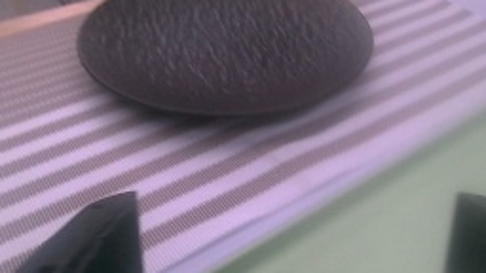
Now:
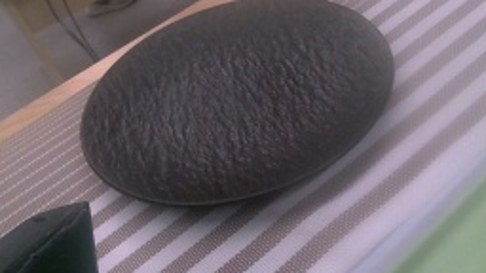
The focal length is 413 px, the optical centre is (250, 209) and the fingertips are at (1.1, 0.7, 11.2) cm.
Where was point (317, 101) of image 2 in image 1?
[303, 62]
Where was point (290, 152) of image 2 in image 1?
[272, 94]
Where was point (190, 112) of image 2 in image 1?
[185, 48]
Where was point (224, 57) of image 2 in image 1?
[224, 13]
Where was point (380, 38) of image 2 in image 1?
[365, 24]
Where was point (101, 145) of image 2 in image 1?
[96, 52]
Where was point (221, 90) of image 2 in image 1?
[216, 37]
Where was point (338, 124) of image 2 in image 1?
[319, 81]
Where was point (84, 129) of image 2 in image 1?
[82, 37]
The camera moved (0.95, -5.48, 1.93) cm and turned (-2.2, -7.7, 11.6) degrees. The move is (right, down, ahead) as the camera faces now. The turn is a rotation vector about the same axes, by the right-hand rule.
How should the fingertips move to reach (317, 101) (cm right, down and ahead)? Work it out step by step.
Same point in image 1: (303, 62)
Lens distortion: small
With the camera's turn undone = (303, 62) rotated by (2.2, 7.7, -11.6) degrees = (328, 27)
Parallax in y = 27 - 101 = -74 px
Pixels from centre = 27 - 209 = -182 px
Depth = (focal length × move down - pixels from centre × move ahead) / parallax = (413 × (-5.48) - (-182) × 1.93) / (-74) = (-2263.24 - (-351.26)) / (-74) = -1911.98 / (-74) = 25.8 cm
Right of the camera = (x - centre x) × depth / focal length = (317 - 250) × 25.8 / 413 = 4.2 cm
Down from the camera = (y - centre y) × depth / focal length = (101 - 209) × 25.8 / 413 = -6.7 cm
From the fingertips = (right, down, depth) - fingertips = (4.2, -6.7, 25.8) - (1.1, 0.7, 11.2) = (3.1, -7.4, 14.6) cm
Would closing now pinch that exact spot? no
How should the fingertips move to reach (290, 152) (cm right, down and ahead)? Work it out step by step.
Same point in image 1: (272, 94)
Lens distortion: small
With the camera's turn undone = (272, 94) rotated by (2.2, 7.7, -11.6) degrees = (303, 67)
Parallax in y = 67 - 152 = -85 px
Pixels from centre = 67 - 209 = -142 px
Depth = (focal length × move down - pixels from centre × move ahead) / parallax = (413 × (-5.48) - (-142) × 1.93) / (-85) = (-2263.24 - (-274.06)) / (-85) = -1989.18 / (-85) = 23.4 cm
Right of the camera = (x - centre x) × depth / focal length = (290 - 250) × 23.4 / 413 = 2.3 cm
Down from the camera = (y - centre y) × depth / focal length = (152 - 209) × 23.4 / 413 = -3.2 cm
From the fingertips = (right, down, depth) - fingertips = (2.3, -3.2, 23.4) - (1.1, 0.7, 11.2) = (1.2, -3.9, 12.2) cm
Would closing now pinch that exact spot? no
